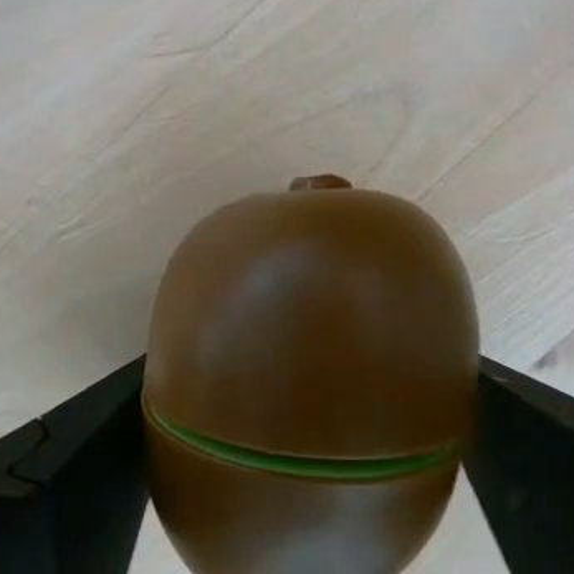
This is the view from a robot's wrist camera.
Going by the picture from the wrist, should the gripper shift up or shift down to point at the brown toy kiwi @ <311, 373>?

up

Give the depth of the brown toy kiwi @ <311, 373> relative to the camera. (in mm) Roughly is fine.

63

